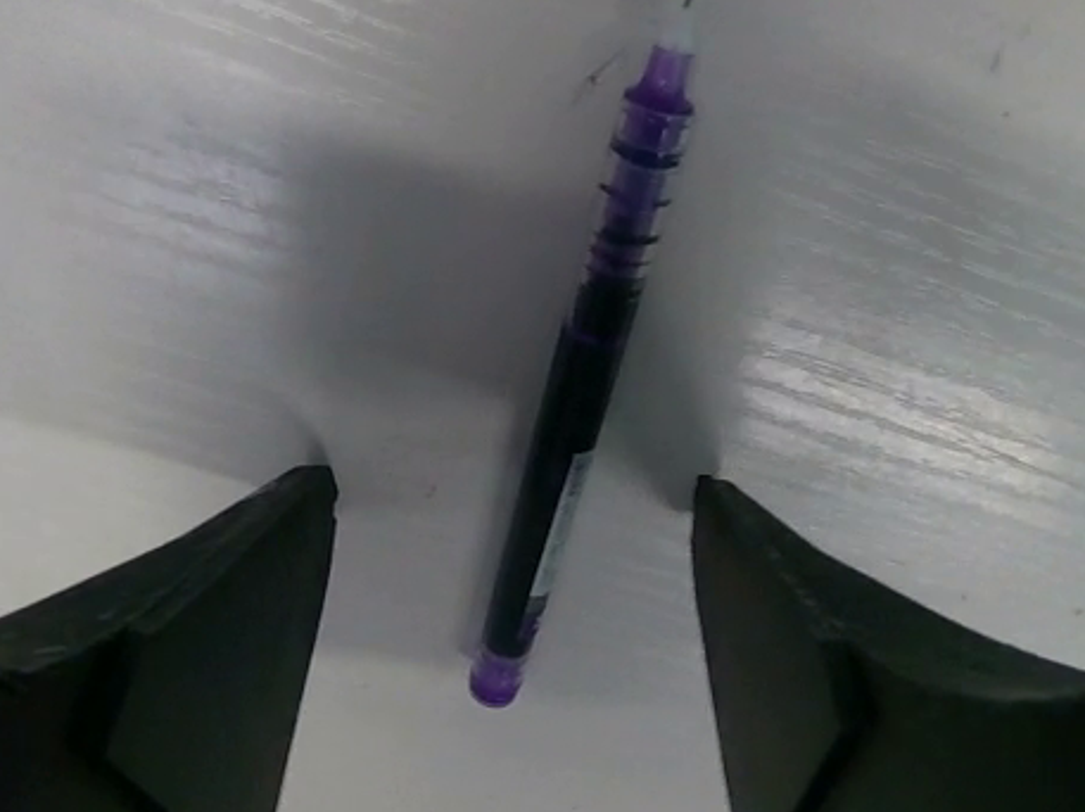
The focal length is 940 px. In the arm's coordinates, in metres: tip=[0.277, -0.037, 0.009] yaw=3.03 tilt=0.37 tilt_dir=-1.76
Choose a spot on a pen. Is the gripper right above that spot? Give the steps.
Pen: at (656, 110)
Spot straight below the gripper: (505, 490)
Offset right in the picture ≈ 0.019 m
Offset up in the picture ≈ 0.061 m
Picture right, in the arm's axes = (cos(yaw), sin(yaw)) = (cos(3.03), sin(3.03)) = (-0.994, 0.111)
Picture up, in the arm's axes = (-sin(yaw), cos(yaw)) = (-0.111, -0.994)
Move = offset right × picture right + offset up × picture up = 0.019 × (-0.994, 0.111) + 0.061 × (-0.111, -0.994) = (-0.026, -0.059) m
Goal = tip + move = (0.277, -0.037) + (-0.026, -0.059) = (0.251, -0.096) m
Distance to move = √((-0.026)² + (-0.059)²) = 0.064 m
Lined up (within 0.02 m)? 0.064 ≥ 0.02, so no
